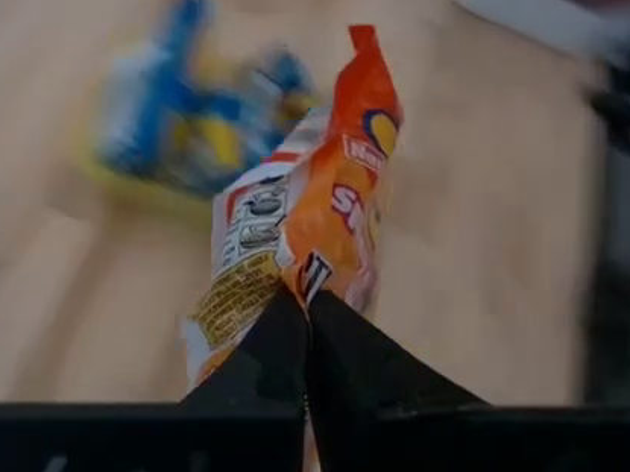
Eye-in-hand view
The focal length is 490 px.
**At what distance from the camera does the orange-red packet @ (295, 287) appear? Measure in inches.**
Close to 4.2 inches.

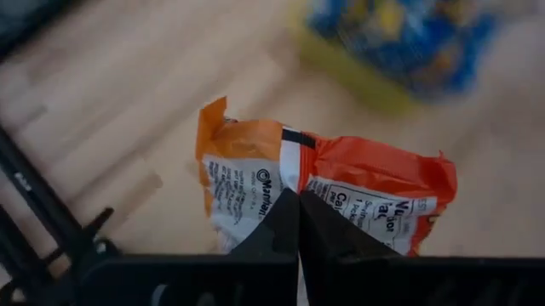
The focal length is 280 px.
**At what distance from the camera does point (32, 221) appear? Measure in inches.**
Close to 11.2 inches.

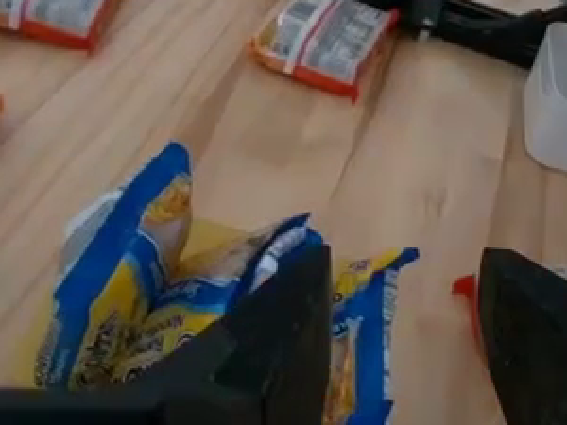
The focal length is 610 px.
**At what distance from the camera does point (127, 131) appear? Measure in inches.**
Close to 20.6 inches.

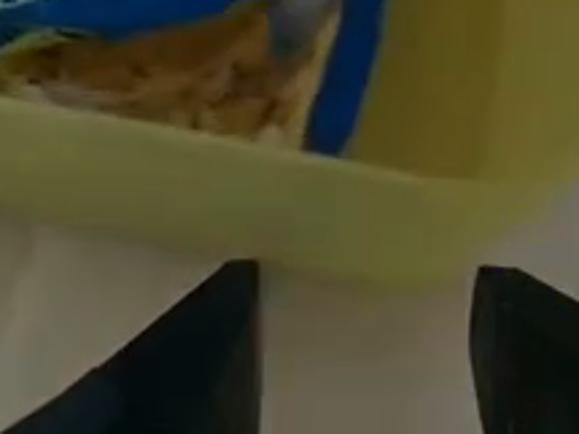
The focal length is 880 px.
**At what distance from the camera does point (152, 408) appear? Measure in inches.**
Close to 2.7 inches.

